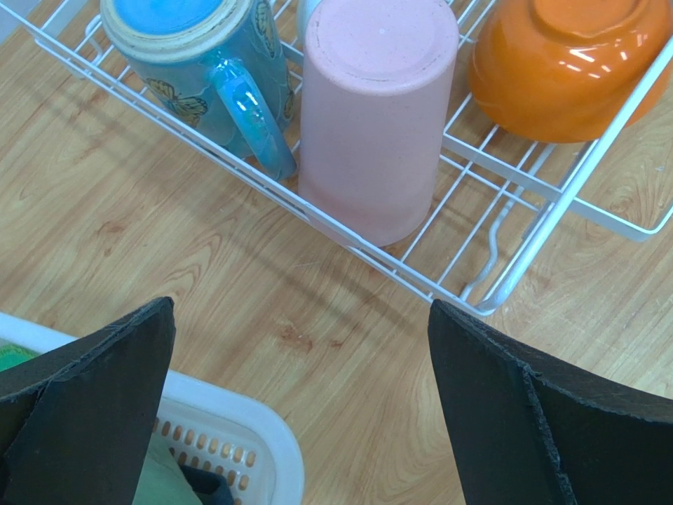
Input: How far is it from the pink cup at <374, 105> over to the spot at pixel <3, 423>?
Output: 6.2 inches.
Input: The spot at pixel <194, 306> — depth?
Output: 13.7 inches.
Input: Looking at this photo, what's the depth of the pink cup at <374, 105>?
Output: 7.1 inches.
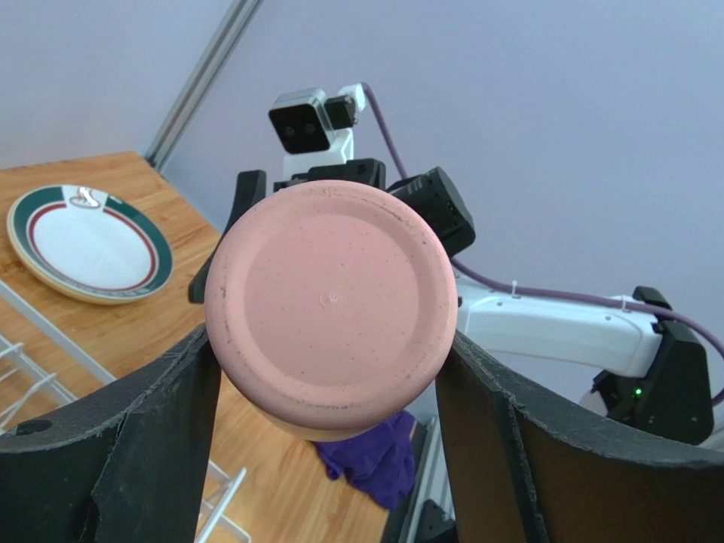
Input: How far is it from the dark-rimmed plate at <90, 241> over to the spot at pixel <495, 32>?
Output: 25.0 inches.
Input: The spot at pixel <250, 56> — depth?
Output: 32.4 inches.
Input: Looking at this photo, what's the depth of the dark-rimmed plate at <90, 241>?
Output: 24.5 inches.
